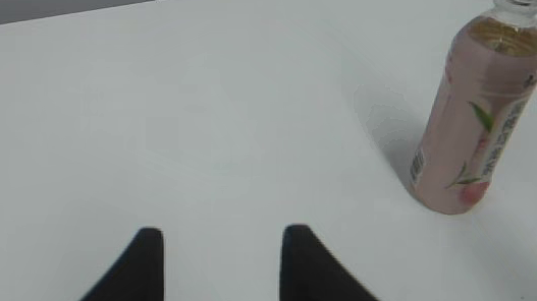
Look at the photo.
Where is the bottle at pixel (490, 71) left-right relative to the gripper fingers, and how far? Reply in plain English. Answer: The left-right offset of the bottle at pixel (490, 71) with respect to the end effector is 7.2 inches right.
Question for the scene: gripper goes 20 inches ahead in its facing direction — is the bottle at pixel (490, 71) still beyond it? Answer: nope
